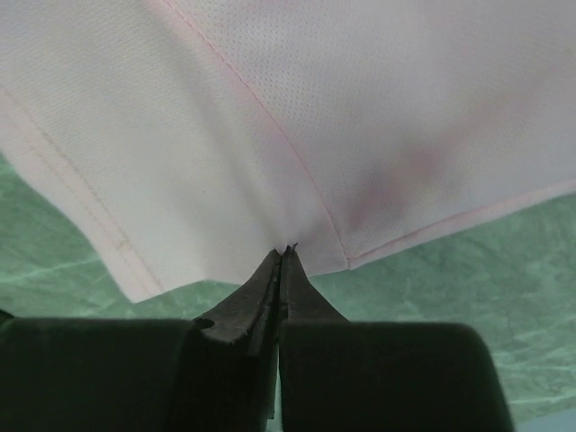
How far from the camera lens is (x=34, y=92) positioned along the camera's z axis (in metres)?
0.118

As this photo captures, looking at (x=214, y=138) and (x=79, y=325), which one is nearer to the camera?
(x=79, y=325)

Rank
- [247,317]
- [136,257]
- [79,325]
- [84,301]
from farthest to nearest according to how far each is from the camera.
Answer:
[84,301] > [136,257] > [247,317] > [79,325]

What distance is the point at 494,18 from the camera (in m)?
0.109

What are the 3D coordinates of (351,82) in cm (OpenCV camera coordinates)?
(1.9, -4.5, 12.1)

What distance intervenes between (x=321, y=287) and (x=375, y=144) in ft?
0.287

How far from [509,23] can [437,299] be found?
0.472 feet

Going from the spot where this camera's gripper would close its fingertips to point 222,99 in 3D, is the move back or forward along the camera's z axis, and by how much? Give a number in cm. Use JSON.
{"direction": "back", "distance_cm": 2.8}

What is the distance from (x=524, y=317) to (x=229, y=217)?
0.637 ft

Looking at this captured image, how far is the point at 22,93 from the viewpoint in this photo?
0.118 metres

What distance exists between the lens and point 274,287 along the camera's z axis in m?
0.102

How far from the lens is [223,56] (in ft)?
0.372

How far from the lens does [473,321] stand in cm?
21.9

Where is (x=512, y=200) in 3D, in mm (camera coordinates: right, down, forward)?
(96, -6, 155)

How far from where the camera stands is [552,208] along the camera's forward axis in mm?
165

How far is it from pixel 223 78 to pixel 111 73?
3.7cm

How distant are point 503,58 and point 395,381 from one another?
0.411 feet

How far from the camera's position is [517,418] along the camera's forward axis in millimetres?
320

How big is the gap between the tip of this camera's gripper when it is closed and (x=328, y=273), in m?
0.044

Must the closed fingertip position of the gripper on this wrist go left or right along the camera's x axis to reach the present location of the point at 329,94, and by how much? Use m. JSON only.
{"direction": "right", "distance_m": 0.018}

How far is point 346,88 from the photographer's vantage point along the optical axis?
123 mm

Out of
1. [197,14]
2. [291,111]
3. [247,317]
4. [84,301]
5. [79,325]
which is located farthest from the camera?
[84,301]

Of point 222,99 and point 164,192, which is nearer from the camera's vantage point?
point 222,99

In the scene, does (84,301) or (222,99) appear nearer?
(222,99)

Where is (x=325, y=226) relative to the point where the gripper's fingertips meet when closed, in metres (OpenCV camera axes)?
(0.019, -0.013, 0.011)

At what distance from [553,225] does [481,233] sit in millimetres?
35

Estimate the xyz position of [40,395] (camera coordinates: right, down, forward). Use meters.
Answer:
(-0.022, 0.015, 0.030)
